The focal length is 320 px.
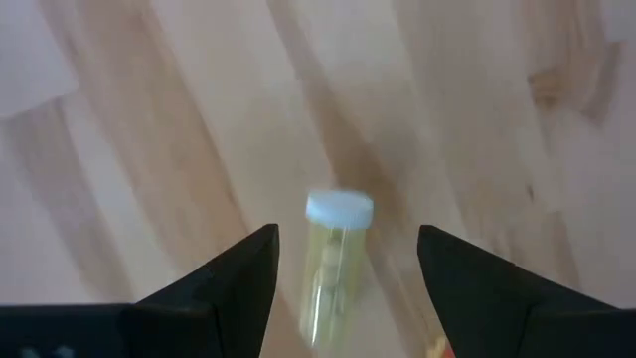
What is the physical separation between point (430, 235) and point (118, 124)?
5.25 inches

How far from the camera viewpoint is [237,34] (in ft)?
0.43

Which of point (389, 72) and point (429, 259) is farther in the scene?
point (389, 72)

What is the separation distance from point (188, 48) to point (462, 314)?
5.34 inches

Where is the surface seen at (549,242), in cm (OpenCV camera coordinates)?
(10.7, 2.8, 14.9)

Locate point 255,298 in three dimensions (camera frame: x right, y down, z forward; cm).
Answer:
(-1.6, 2.9, 8.0)

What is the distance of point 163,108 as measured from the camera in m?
0.14

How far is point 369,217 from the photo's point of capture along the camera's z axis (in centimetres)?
13.9

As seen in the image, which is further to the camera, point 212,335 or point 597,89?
point 597,89

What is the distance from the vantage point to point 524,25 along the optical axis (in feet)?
0.42

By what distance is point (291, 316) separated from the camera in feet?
0.52

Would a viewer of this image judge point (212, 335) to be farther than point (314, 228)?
No

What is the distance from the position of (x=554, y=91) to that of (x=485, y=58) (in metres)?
0.03

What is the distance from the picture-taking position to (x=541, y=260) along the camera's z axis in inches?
5.95

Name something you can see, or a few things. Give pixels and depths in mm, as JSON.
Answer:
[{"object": "white cap", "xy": [340, 209], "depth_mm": 133}]

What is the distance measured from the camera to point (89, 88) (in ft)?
0.44

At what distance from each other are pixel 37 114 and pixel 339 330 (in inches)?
6.60

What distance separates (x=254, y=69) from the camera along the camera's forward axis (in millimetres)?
133
